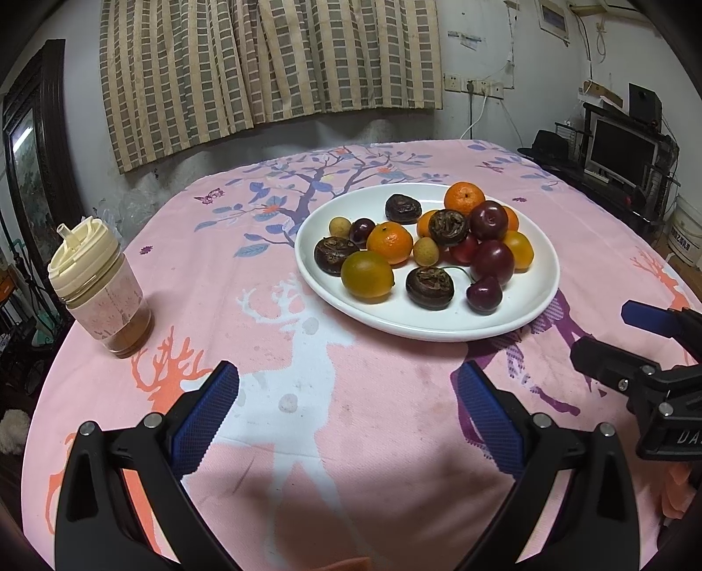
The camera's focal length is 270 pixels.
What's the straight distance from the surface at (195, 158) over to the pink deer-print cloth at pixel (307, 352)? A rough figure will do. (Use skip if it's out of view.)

1.17 m

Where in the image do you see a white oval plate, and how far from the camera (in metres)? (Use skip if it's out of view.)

(533, 303), 0.17 m

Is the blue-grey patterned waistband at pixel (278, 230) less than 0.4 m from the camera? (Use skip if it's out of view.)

skip

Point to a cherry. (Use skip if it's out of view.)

(484, 297)

